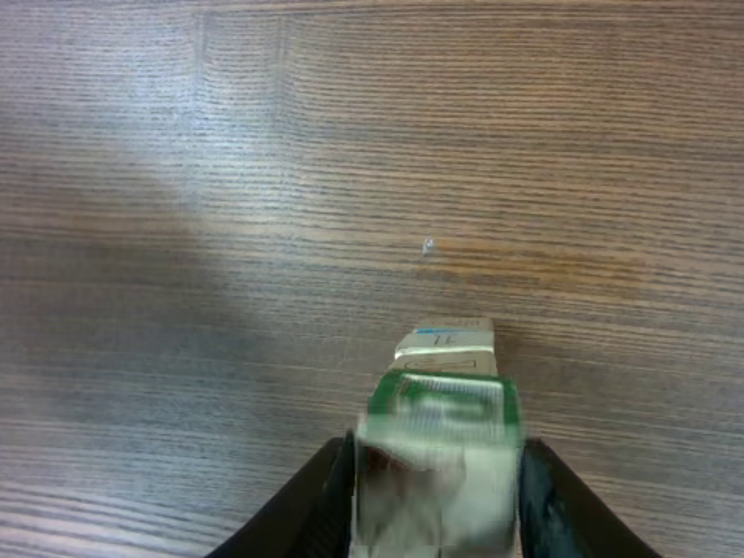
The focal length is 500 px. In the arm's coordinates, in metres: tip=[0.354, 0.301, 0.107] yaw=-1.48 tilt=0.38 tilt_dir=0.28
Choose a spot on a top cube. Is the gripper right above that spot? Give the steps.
Top cube: pixel (439, 427)
Going straight down, the gripper lands at: (436, 462)
Error right in the image ~ 0.001 m
Error up in the image ~ 0.007 m
Image right, in the arm's axes = (cos(yaw), sin(yaw)) = (cos(-1.48), sin(-1.48)) = (0.091, -0.996)
Image up, in the arm's axes = (-sin(yaw), cos(yaw)) = (0.996, 0.091)
Move = error right * image right + error up * image up = 0.001 * (0.091, -0.996) + 0.007 * (0.996, 0.091) = (0.007, 0.000) m
Goal = tip + move = (0.354, 0.301) + (0.007, 0.000) = (0.361, 0.301) m
Distance to move = sqrt(0.007**2 + 0.000**2) = 0.007 m
Lined up (within 0.02 m)? 0.007 < 0.02, so yes
